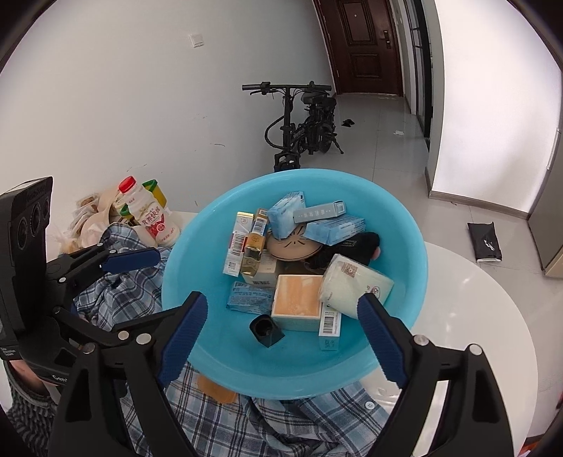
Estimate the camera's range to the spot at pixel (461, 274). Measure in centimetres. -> approx. 25.4 cm
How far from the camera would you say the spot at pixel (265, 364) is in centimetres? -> approx. 21.7 cm
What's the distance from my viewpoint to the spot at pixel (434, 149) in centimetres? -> approx. 112.2 cm
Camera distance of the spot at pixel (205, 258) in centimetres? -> approx. 30.1 cm
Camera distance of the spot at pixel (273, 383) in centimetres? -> approx. 13.4 cm
